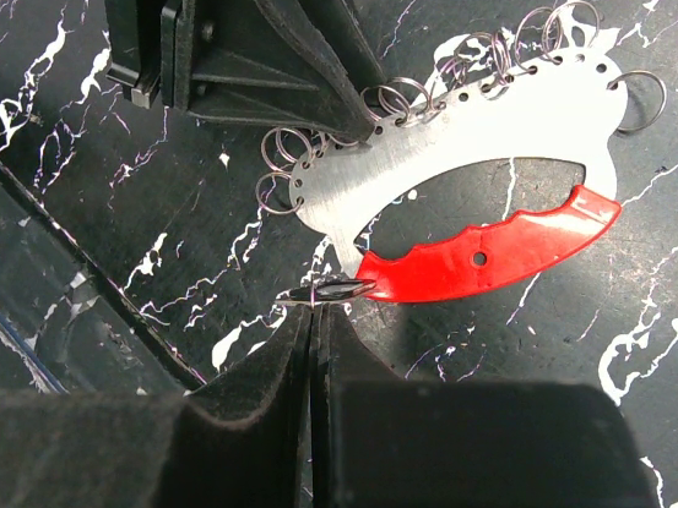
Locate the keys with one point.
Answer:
[337,288]

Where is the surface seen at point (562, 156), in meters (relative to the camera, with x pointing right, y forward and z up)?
(0.094, 0.201, 0.041)

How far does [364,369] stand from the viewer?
90mm

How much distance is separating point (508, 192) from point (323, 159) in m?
0.086

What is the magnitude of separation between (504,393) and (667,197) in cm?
20.2

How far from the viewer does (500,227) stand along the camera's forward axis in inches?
8.19

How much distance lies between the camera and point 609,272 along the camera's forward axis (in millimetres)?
199

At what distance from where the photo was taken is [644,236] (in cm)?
19.5

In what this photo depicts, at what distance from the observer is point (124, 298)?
267mm

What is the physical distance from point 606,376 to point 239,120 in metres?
0.186

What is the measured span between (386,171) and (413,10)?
0.074m

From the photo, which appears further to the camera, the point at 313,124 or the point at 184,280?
the point at 184,280

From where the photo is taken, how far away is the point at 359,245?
0.229m

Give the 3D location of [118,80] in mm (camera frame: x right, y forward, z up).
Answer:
(-78, 170, 62)

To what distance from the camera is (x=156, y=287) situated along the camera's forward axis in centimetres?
26.1

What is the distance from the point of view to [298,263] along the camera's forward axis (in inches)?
9.35

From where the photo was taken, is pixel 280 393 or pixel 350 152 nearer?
pixel 280 393

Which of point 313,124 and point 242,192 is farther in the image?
point 242,192
